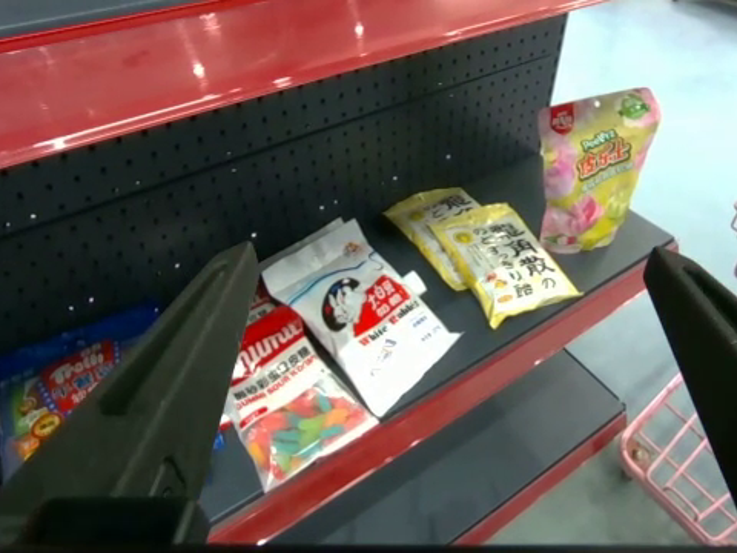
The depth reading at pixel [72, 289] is 0.579 m.
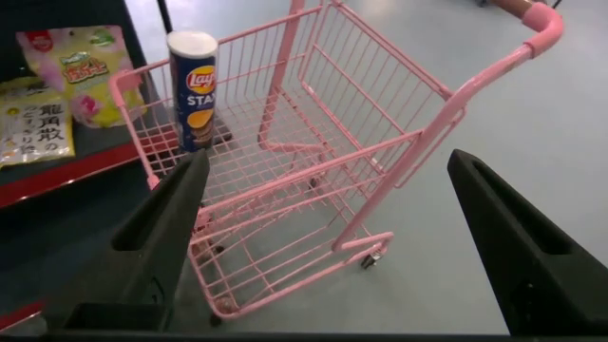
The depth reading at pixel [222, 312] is 0.904 m.
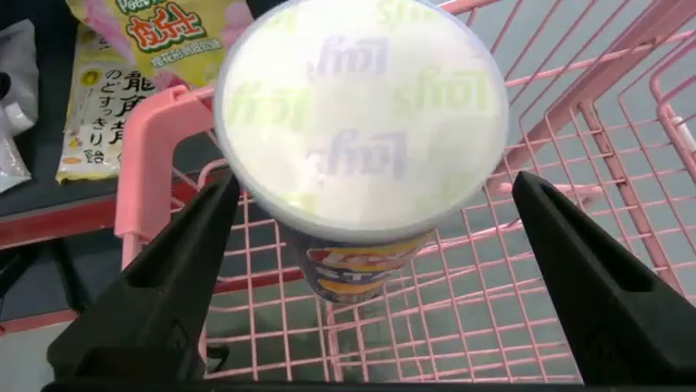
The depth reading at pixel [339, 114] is 0.078 m.
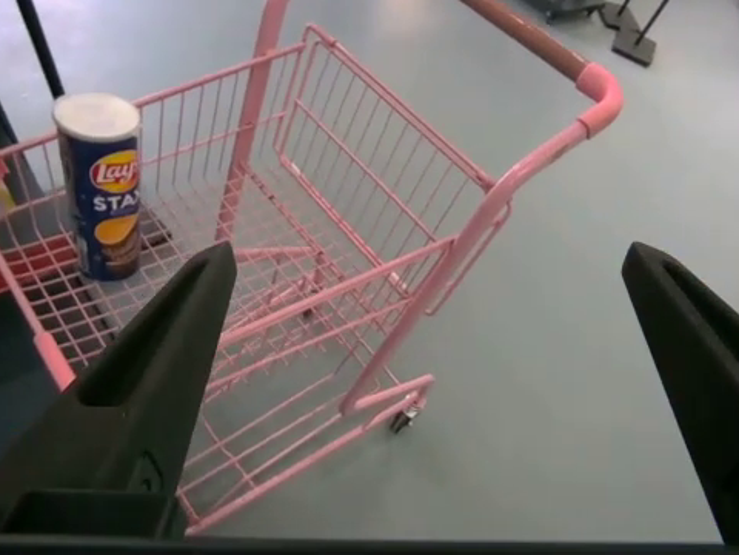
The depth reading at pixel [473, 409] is 1.220 m.
